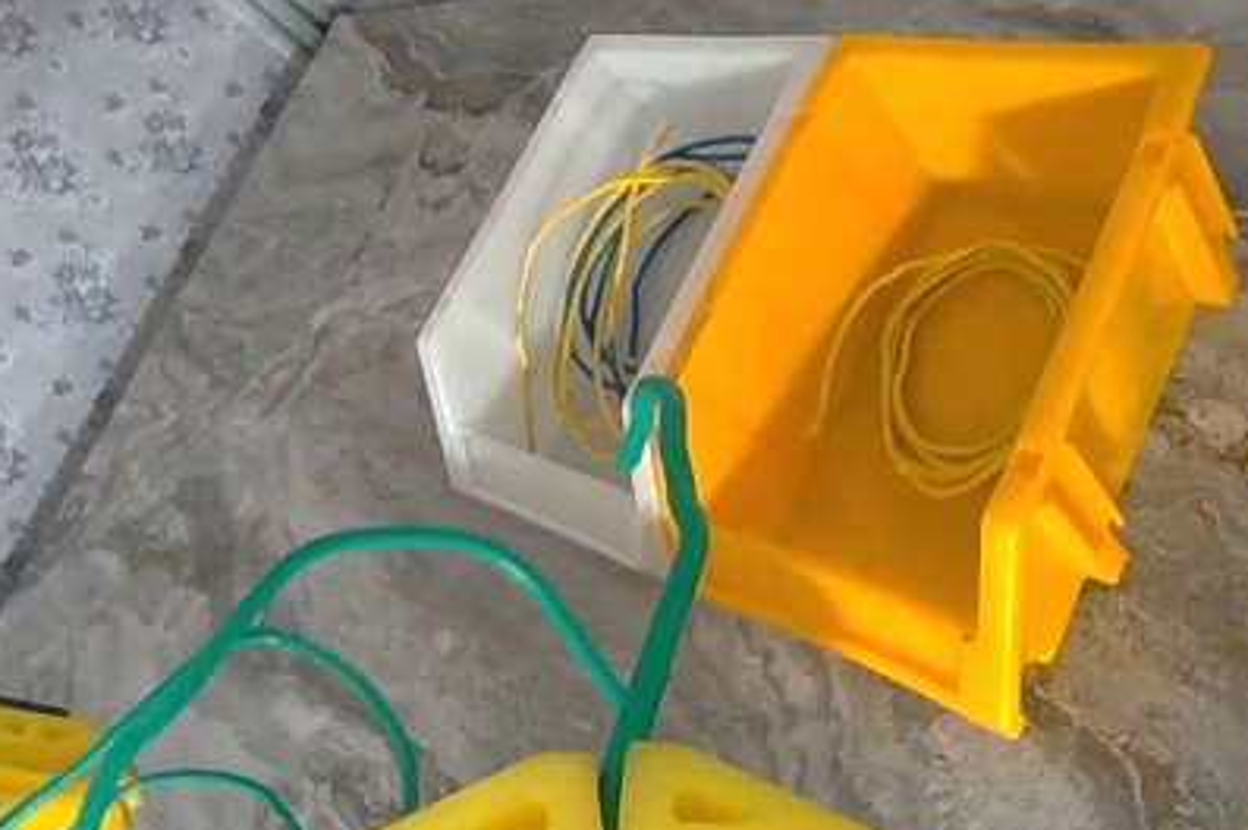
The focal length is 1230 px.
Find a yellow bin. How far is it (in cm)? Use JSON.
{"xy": [928, 146], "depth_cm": 41.5}
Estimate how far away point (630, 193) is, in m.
0.468
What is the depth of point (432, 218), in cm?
64.0
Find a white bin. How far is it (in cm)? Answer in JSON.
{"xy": [630, 83], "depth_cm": 48.3}
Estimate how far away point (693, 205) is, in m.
0.478
